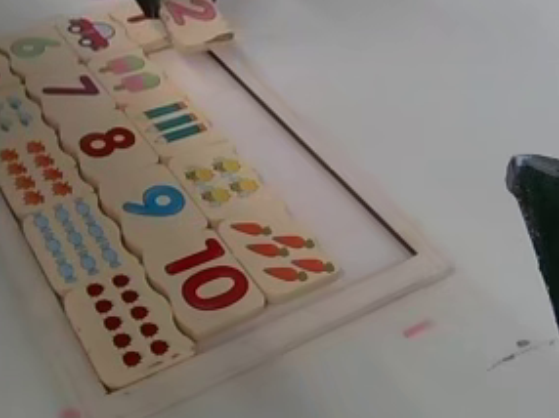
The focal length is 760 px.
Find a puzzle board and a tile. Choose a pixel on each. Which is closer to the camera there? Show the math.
Puzzle board: at (280, 247), depth ≈ 24.9 cm
Tile: at (120, 315), depth ≈ 22.5 cm
Comparison: 22.5 < 24.9
Closer: tile
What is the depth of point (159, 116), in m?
0.300
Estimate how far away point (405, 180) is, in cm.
28.0
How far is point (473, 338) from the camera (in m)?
0.227
